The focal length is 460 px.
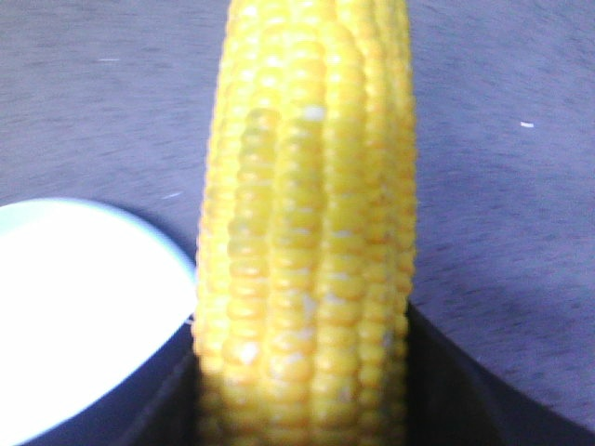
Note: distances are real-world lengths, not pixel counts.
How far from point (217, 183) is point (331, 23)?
3.6 centimetres

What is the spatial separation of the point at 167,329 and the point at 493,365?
168 millimetres

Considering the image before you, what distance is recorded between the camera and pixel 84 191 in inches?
10.37

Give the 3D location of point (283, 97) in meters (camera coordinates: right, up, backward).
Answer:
(-0.002, 0.021, -0.082)

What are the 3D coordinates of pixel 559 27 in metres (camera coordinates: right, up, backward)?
(0.155, 0.108, -0.270)

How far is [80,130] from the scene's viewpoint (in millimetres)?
272

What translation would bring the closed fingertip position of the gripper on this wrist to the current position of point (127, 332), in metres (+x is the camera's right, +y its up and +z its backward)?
(-0.091, -0.031, -0.126)

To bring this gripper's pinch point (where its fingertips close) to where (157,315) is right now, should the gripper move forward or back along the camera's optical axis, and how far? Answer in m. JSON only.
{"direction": "forward", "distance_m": 0.127}

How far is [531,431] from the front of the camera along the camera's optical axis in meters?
0.060

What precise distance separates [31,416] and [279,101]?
238 millimetres

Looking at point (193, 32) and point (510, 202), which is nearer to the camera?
point (510, 202)

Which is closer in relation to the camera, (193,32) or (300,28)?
(300,28)

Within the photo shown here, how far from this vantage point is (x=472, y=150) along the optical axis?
258 millimetres

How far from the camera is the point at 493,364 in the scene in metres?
0.233

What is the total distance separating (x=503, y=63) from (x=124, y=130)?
0.225m

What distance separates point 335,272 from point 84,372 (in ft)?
0.699

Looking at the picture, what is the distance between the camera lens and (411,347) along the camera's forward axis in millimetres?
89

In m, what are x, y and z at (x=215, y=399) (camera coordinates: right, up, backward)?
(-0.013, -0.031, -0.077)

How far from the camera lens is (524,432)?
0.198 feet

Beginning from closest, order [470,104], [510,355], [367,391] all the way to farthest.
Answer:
[367,391] → [510,355] → [470,104]

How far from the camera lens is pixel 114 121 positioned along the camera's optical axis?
10.71 inches

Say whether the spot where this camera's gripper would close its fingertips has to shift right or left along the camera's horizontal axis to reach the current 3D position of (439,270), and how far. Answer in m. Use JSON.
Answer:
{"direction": "right", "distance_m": 0.074}

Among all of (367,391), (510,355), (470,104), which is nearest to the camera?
(367,391)

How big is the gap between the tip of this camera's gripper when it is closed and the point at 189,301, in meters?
0.136

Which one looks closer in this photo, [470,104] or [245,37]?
[245,37]

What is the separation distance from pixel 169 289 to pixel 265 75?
18.2 cm

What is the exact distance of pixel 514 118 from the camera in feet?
0.855
